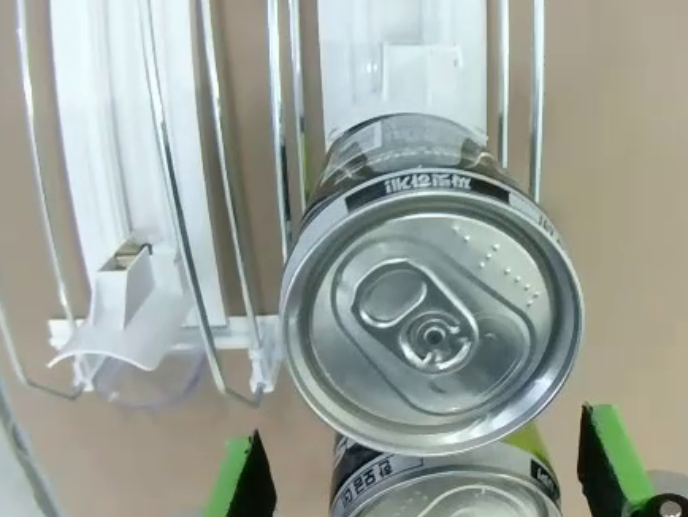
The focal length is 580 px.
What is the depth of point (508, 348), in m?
0.102
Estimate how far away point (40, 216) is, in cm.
24.0
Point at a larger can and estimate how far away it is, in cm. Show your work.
Position in the image: (433, 300)
Edge pixels: (297, 240), (577, 347)
Apparent size = √((577 - 297)² + (347 - 240)²) = 300 px
Physical size ≈ 5.4 cm
Depth = focal length × physical size / apparent size = 580 × 5.4 / 300 = 10.4 cm
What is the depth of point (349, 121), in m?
0.227
